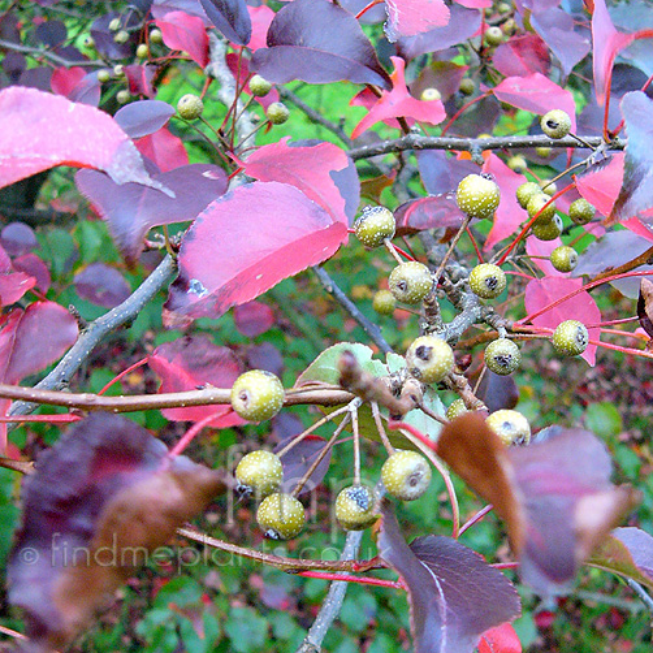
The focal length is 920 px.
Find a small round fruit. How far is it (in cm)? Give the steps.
Location: (256, 396)
Opposite edges: (230, 405), (282, 388)
Size in the image = sqrt((282 - 230)^2 + (405 - 388)^2) = 55 px
Actual size ≈ 1.1 cm
Depth = focal length * actual size / size in the image = 920 * 1.1 / 55 = 18.4 cm
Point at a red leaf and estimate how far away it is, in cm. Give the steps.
Location: (253, 246)
Opposite edges: (165, 306), (323, 208)
Size in the image = sqrt((323 - 165)^2 + (306 - 208)^2) = 186 px
Actual size ≈ 4.4 cm
Depth = focal length * actual size / size in the image = 920 * 4.4 / 186 = 21.8 cm
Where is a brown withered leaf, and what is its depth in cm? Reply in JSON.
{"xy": [96, 522], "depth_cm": 15.9}
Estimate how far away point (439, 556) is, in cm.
20.1
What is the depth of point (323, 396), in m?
0.197
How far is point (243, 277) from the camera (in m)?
0.218
